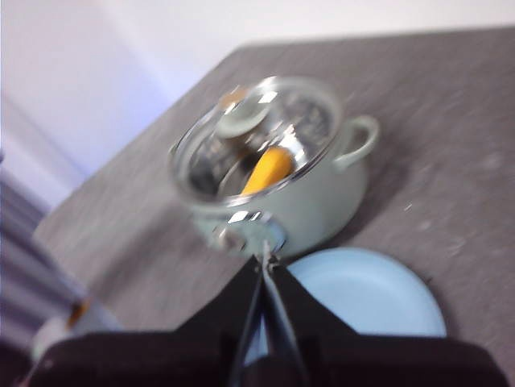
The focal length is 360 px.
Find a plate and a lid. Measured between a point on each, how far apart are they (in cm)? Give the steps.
Plate: pixel (372, 292), depth: about 40.3 cm
Lid: pixel (290, 113), depth: about 52.4 cm
Difference in the image plane: about 23.9 cm
Depth difference = 52.4 - 40.3 = 12.1 cm
Straight-line distance = sqrt(difference in the image plane^2 + depth difference^2) = sqrt(23.9^2 + 12.1^2) = 26.8 cm
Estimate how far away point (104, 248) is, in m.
0.652
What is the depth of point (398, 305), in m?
0.383
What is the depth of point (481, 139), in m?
0.495
